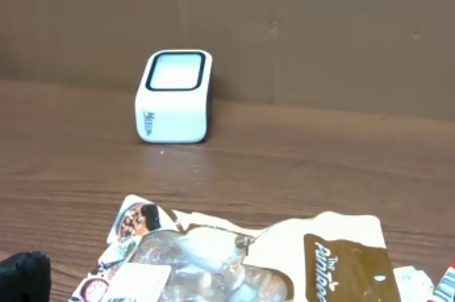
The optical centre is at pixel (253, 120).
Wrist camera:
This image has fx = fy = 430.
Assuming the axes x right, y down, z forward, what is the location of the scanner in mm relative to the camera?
(-96, -27, 526)
